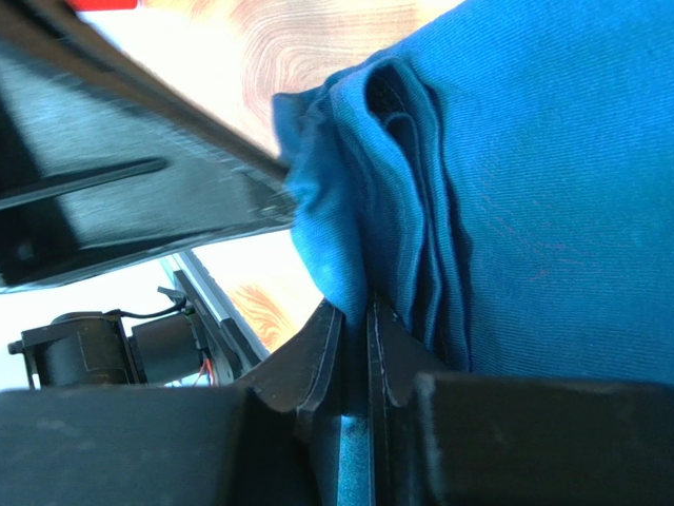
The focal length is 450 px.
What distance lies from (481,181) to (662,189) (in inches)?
1.43

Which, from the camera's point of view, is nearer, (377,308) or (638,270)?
(638,270)

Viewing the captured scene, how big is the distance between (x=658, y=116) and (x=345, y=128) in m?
0.077

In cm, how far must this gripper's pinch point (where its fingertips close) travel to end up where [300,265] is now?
7.9

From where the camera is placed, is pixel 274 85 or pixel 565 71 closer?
pixel 565 71

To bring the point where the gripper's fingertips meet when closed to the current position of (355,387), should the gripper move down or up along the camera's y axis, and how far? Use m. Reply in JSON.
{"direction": "down", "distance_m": 0.019}

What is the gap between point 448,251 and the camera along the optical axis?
11.0 centimetres

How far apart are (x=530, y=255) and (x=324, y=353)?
0.047 m

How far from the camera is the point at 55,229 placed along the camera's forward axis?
0.128 m

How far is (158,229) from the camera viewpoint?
12.6cm

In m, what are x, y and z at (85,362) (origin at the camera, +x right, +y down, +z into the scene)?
(-0.202, 0.088, 0.373)

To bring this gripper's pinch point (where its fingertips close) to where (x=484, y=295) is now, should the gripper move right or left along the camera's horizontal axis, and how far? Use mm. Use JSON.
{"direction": "right", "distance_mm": 29}

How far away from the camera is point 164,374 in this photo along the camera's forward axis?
16.58 inches

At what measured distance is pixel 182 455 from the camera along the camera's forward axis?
31 mm

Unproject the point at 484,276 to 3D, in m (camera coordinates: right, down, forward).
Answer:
(0.034, 0.005, 0.104)

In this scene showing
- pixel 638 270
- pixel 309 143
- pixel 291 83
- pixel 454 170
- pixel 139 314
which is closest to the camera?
pixel 638 270

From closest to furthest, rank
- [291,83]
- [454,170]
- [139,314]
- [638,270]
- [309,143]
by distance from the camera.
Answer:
1. [638,270]
2. [454,170]
3. [309,143]
4. [291,83]
5. [139,314]

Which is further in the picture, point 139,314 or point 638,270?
point 139,314

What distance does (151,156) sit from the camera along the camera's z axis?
0.378 feet

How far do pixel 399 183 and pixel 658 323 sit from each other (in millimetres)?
64

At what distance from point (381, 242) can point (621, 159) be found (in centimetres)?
6.5

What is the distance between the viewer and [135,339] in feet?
1.375

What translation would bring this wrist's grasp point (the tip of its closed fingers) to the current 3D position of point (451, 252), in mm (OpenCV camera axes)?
(23, -17, -40)

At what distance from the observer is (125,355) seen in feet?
1.349

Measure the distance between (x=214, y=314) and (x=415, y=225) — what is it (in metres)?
0.345

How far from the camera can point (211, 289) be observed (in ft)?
1.482

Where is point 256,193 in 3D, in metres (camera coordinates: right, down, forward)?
(-0.021, -0.016, 0.119)
